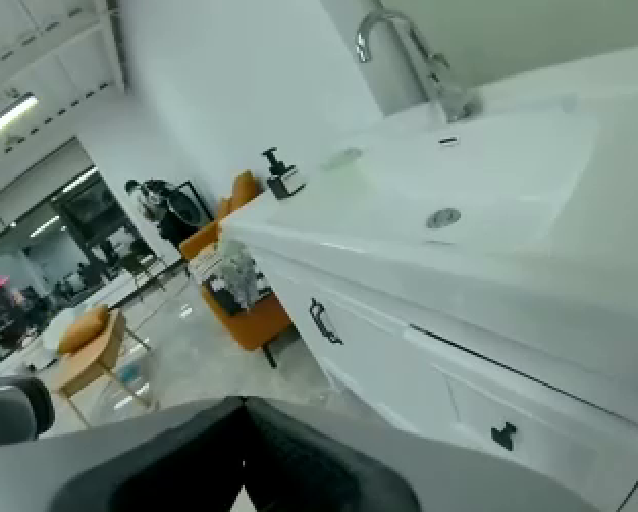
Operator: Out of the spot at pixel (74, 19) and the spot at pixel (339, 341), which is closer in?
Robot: the spot at pixel (339, 341)
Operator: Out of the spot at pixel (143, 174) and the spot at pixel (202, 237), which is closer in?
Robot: the spot at pixel (202, 237)
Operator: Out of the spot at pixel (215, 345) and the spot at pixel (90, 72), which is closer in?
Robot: the spot at pixel (215, 345)
